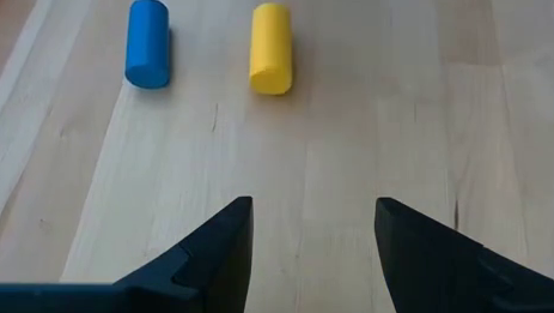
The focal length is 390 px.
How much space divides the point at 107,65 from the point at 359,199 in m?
0.209

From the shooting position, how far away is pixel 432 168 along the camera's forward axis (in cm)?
26.0

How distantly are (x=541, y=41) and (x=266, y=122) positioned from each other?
227 millimetres

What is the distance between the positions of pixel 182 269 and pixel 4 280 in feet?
0.746

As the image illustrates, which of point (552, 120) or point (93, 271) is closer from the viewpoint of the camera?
point (93, 271)

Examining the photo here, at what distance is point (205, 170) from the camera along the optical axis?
0.844 ft

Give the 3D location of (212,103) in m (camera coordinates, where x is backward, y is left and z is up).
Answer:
(-0.277, 0.046, 0.038)

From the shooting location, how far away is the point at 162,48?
0.270 metres

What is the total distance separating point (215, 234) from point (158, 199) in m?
0.182

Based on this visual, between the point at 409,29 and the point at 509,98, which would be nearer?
the point at 509,98

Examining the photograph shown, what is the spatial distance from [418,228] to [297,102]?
203mm

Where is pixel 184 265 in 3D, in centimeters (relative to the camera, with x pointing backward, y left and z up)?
(-6.6, 1.6, -1.9)

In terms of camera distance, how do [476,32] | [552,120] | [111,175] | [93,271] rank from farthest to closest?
[476,32] → [552,120] → [111,175] → [93,271]

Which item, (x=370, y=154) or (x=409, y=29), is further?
(x=409, y=29)

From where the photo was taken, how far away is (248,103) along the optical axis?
0.910ft

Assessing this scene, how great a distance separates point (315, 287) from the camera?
0.756ft

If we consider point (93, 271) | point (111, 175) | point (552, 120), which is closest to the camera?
point (93, 271)

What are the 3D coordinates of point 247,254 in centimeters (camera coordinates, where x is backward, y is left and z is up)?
(-9.6, 0.7, -2.4)

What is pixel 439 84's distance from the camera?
286mm

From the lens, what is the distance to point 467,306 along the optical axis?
0.212 ft

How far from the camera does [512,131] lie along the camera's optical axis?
0.272 meters

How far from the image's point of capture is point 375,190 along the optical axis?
0.254 metres

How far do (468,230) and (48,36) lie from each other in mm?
335
